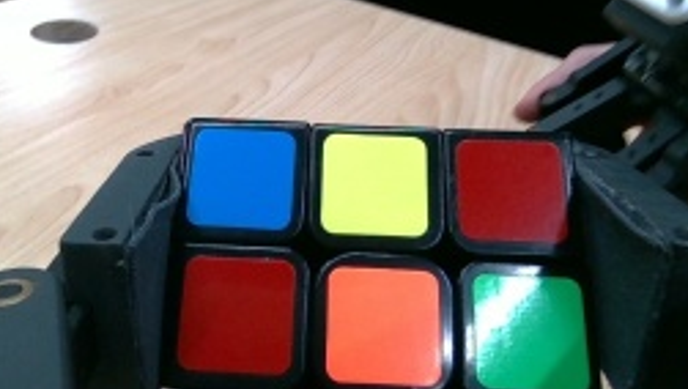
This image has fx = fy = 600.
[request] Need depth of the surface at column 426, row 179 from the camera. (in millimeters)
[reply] 94 mm
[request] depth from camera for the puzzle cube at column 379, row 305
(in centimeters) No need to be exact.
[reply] 9 cm
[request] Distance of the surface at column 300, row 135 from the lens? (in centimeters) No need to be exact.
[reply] 10 cm
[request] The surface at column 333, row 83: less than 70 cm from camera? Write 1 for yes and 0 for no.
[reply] 1
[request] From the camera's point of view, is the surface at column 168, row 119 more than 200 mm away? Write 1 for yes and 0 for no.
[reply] 1
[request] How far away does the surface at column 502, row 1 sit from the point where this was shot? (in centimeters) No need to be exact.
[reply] 117 cm
